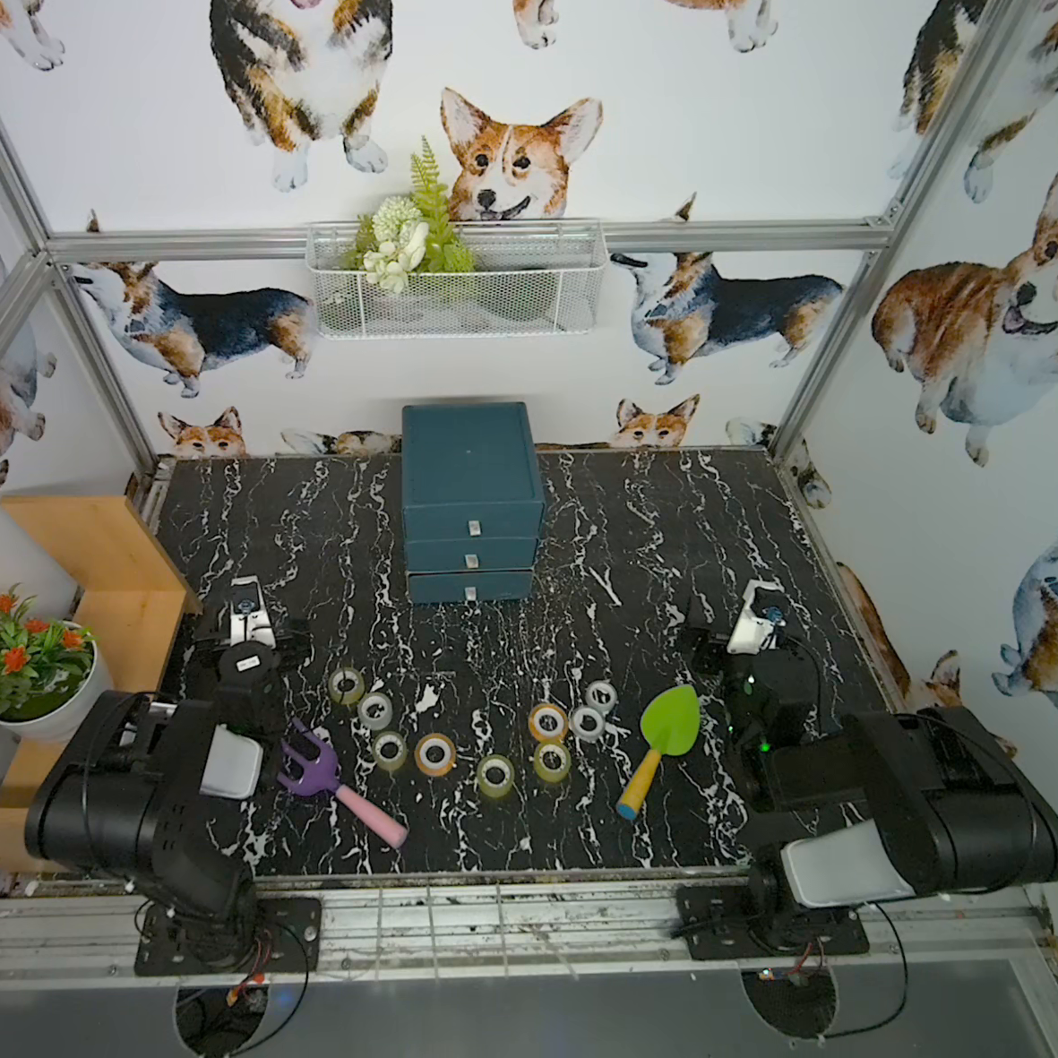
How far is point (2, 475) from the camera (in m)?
0.853
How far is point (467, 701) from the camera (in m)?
0.935
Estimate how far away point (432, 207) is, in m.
0.794
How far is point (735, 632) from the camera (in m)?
0.806
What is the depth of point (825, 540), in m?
1.173
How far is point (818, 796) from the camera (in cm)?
61.5
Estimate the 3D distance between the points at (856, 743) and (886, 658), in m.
0.616
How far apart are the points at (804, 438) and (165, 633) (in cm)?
113.5
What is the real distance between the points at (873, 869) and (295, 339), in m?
0.981
